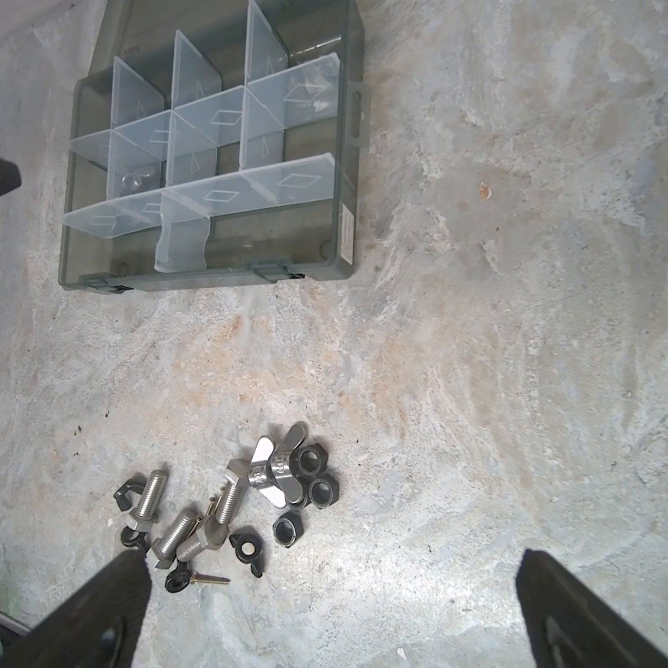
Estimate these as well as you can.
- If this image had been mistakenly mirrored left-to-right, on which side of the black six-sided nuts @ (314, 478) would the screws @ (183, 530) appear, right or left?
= right
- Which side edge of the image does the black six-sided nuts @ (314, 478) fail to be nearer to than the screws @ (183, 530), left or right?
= left
